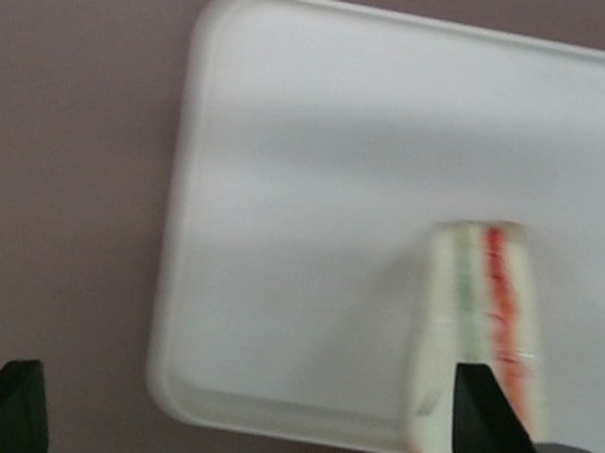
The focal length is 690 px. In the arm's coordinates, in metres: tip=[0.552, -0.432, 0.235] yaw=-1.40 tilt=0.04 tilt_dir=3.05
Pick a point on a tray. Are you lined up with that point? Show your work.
Tray: at (320, 161)
Going straight down, the gripper lands at: (286, 158)
Error right in the picture ≈ 0.019 m
Error up in the picture ≈ -0.002 m
Picture right, in the arm's axes = (cos(yaw), sin(yaw)) = (cos(-1.40), sin(-1.40)) = (0.170, -0.985)
Picture up, in the arm's axes = (-sin(yaw), cos(yaw)) = (0.985, 0.170)
Move = error right × picture right + error up × picture up = 0.019 × (0.170, -0.985) + (-0.002) × (0.985, 0.170) = (0.001, -0.019) m
Goal = tip + move = (0.552, -0.432) + (0.001, -0.019) = (0.553, -0.451) m
Length of the move = √(0.001² + (-0.019)²) = 0.019 m
Lined up (within 0.02 m)? 0.019 < 0.02, so yes
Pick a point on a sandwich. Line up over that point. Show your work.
Sandwich: at (488, 302)
Going straight down, the gripper lands at: (286, 158)
Error right in the picture ≈ 0.118 m
Error up in the picture ≈ -0.088 m
Picture right, in the arm's axes = (cos(yaw), sin(yaw)) = (cos(-1.40), sin(-1.40)) = (0.170, -0.985)
Picture up, in the arm's axes = (-sin(yaw), cos(yaw)) = (0.985, 0.170)
Move = error right × picture right + error up × picture up = 0.118 × (0.170, -0.985) + (-0.088) × (0.985, 0.170) = (-0.067, -0.131) m
Goal = tip + move = (0.552, -0.432) + (-0.067, -0.131) = (0.485, -0.563) m
Length of the move = √((-0.067)² + (-0.131)²) = 0.147 m
Lined up already (within 0.02 m)? 0.147 ≥ 0.02, so no
